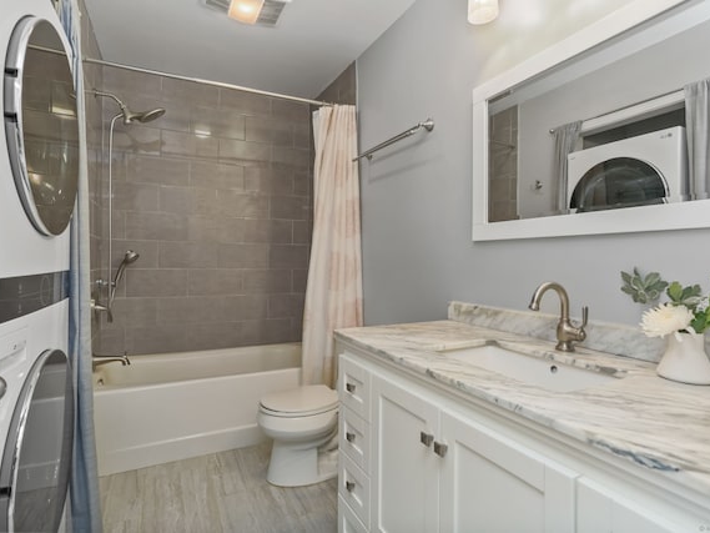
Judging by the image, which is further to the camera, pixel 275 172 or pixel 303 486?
pixel 275 172

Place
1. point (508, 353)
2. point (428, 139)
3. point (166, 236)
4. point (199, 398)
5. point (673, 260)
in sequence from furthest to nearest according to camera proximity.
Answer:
1. point (166, 236)
2. point (199, 398)
3. point (428, 139)
4. point (508, 353)
5. point (673, 260)

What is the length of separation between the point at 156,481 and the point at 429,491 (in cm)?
169

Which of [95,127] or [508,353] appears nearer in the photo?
[508,353]

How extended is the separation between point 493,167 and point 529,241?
35 centimetres

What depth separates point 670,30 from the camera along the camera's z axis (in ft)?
3.40

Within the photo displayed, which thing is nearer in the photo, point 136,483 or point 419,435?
point 419,435

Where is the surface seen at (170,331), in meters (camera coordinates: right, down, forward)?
(-1.36, 0.48, 2.96)

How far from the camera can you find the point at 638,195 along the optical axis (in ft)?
3.60

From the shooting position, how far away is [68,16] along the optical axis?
4.19ft

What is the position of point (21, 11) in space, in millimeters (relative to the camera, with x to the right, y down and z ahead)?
(-662, -506, 806)

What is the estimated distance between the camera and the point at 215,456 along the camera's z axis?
233 centimetres

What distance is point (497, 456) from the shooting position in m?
0.80

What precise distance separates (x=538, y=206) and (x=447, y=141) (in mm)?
607

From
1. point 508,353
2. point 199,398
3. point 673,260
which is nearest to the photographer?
point 673,260

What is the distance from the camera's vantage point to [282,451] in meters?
2.02

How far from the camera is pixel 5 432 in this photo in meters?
0.70

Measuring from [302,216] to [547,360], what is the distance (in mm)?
2528

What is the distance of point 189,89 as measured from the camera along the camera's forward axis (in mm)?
2977

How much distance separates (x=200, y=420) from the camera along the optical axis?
2.36 meters

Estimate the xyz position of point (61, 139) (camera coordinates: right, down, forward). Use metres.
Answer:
(-0.76, -0.33, 1.05)

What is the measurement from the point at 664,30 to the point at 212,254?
9.35 ft

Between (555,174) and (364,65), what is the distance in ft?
5.52
